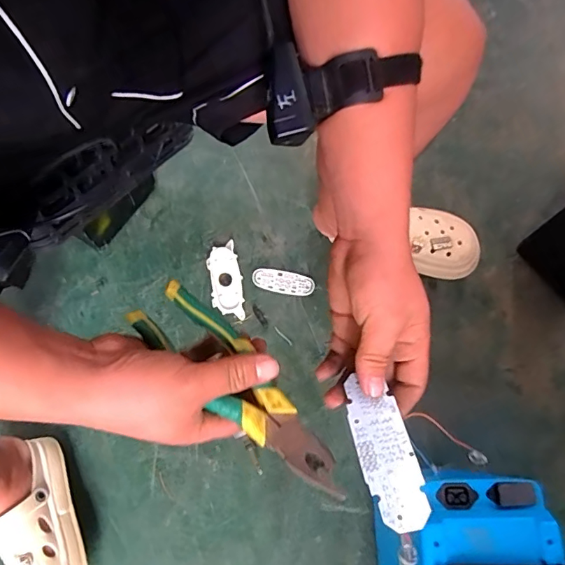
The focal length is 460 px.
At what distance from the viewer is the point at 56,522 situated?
2.205 ft

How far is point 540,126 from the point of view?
0.984m

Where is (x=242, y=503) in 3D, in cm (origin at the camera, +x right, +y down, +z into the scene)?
(-6.3, 35.6, 74.1)

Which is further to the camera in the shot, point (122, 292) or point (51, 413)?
point (122, 292)

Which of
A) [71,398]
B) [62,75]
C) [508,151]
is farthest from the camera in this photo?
[508,151]

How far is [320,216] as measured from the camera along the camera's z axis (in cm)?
78.5

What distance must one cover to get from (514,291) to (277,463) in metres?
0.543

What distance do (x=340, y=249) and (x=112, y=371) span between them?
0.184m

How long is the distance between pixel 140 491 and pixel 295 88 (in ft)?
2.239

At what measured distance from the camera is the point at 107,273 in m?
0.871

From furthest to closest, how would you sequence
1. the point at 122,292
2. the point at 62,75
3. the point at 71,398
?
the point at 122,292 > the point at 62,75 > the point at 71,398

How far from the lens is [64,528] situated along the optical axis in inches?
26.52

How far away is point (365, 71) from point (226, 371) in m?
0.229

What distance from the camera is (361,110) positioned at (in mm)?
330

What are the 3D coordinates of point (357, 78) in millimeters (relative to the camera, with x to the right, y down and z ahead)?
(53, -143, 324)

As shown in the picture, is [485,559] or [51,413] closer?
[51,413]

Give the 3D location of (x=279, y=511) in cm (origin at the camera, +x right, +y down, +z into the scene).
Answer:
(-0.5, 36.5, 73.4)

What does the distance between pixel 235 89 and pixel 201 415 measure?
30.4 centimetres

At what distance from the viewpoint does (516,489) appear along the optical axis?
53.1 cm

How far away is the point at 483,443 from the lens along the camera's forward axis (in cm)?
79.7

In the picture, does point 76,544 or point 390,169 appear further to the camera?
point 76,544

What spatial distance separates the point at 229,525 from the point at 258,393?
1.686 feet

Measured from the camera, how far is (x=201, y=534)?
2.417ft
